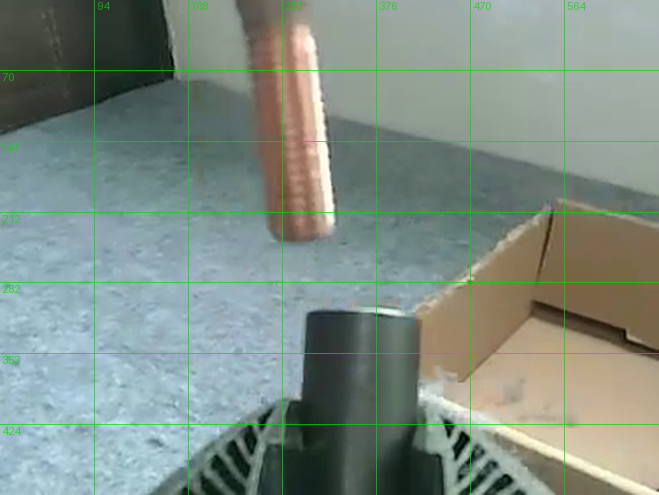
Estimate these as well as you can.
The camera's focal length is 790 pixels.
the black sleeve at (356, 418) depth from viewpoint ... 113 mm.
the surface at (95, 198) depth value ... 557 mm.
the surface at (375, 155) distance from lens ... 583 mm.
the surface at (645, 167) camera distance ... 483 mm.
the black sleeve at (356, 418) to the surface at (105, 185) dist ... 497 mm.
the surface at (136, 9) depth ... 752 mm.
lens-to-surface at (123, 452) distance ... 328 mm.
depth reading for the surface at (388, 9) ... 578 mm.
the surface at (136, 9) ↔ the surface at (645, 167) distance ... 489 mm.
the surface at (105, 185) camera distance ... 578 mm.
